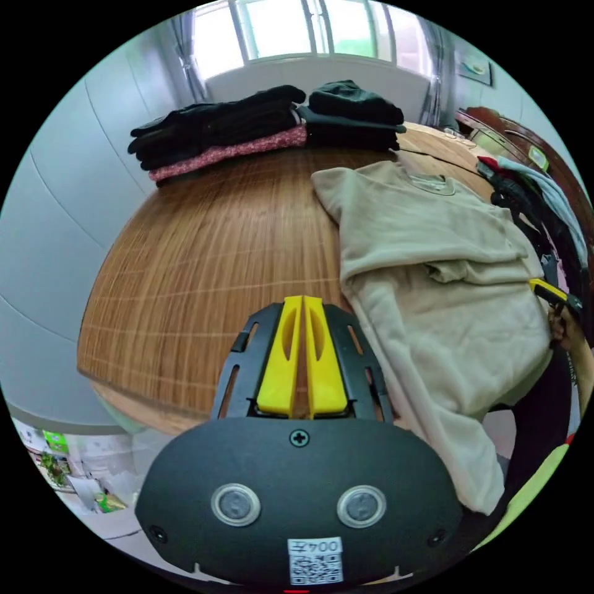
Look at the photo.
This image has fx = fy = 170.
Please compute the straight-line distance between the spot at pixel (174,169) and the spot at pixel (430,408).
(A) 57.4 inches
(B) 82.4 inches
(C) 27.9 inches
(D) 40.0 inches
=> D
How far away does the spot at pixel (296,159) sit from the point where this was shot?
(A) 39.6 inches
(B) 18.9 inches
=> B
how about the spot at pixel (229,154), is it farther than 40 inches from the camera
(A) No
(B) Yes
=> A
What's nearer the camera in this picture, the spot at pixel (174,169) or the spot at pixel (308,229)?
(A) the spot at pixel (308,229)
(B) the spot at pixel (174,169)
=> A
